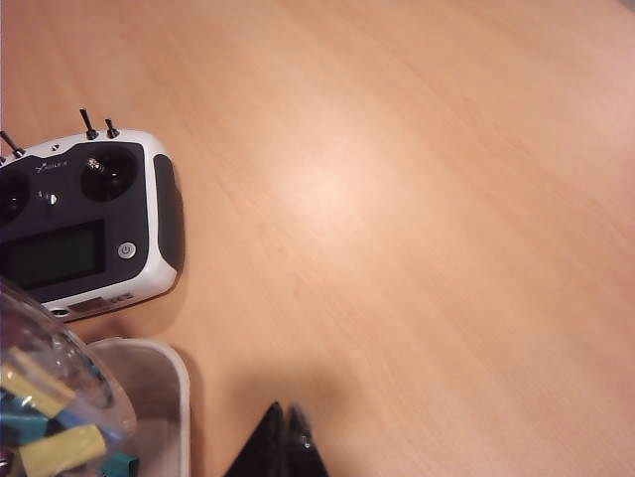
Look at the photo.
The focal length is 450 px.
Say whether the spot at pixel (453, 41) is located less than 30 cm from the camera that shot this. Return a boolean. false
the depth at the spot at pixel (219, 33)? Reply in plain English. Somewhere near 51.7 cm.
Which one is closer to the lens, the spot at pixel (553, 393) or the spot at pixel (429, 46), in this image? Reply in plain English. Pretty sure it's the spot at pixel (553, 393).
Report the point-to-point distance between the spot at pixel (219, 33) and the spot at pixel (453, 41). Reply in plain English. The distance is about 25.9 cm.
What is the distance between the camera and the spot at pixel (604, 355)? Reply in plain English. Maybe 29.4 cm.
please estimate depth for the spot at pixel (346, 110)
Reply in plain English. The depth is 43.1 cm.
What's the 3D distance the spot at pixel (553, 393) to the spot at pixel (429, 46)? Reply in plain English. That's roughly 33.9 cm.
